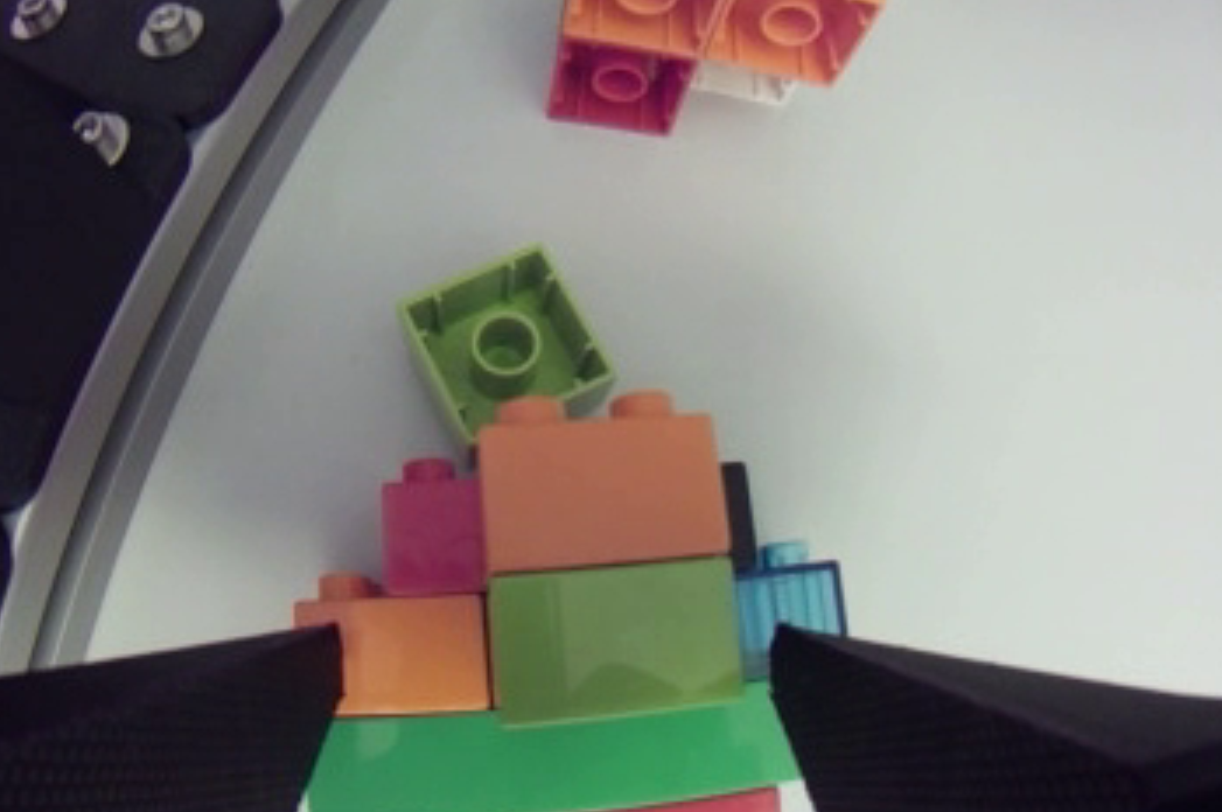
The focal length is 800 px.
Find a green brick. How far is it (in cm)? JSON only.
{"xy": [611, 635], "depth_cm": 10.0}
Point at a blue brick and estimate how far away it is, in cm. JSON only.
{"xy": [789, 589], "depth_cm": 13.8}
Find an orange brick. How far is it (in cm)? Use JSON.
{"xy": [414, 652], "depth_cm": 11.9}
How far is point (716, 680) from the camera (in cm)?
9.9
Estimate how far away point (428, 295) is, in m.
0.149
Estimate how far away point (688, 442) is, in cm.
10.6
